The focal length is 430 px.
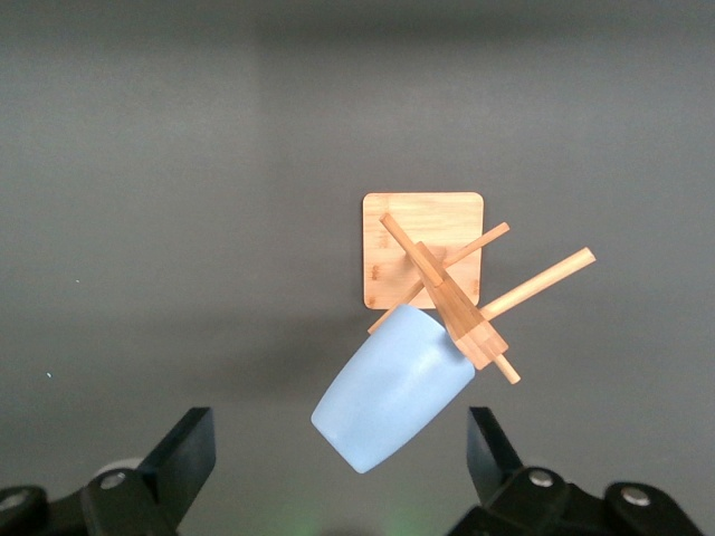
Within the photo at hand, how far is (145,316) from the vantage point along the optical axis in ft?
2.040

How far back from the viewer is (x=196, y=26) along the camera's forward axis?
544 mm

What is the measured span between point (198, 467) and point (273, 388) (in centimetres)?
52.4

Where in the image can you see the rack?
(422, 240)

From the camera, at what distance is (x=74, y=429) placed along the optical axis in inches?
25.90

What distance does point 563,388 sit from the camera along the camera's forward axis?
2.102 feet

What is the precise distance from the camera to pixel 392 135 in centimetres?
56.9

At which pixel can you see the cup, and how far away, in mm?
(390, 398), 282 mm

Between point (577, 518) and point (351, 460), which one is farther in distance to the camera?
point (351, 460)

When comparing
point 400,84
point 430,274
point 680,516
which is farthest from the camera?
point 400,84

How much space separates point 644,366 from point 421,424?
0.509 m

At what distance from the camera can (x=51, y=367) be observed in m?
0.638

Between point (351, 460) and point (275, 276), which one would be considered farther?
point (275, 276)

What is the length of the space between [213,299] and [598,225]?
1.796 feet

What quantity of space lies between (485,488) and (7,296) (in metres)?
0.734

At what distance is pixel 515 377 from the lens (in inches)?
14.72

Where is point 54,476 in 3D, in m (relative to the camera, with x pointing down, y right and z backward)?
(0.325, -0.483, -0.674)

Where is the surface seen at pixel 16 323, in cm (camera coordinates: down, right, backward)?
(7.8, -50.3, -62.4)

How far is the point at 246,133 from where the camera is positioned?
1.870 feet
